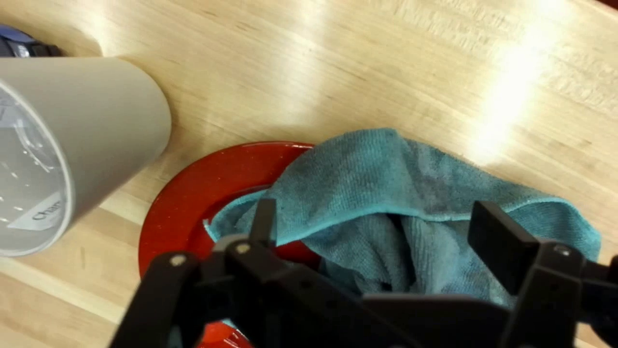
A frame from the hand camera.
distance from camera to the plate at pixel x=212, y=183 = 27 cm.
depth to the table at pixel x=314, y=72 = 24 cm.
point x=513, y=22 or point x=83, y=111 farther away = Point x=513, y=22.
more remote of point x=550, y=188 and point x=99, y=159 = Point x=550, y=188.
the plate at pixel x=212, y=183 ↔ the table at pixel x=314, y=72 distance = 11 cm.
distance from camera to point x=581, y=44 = 22 cm.
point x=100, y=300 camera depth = 36 cm.
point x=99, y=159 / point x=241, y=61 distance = 12 cm.
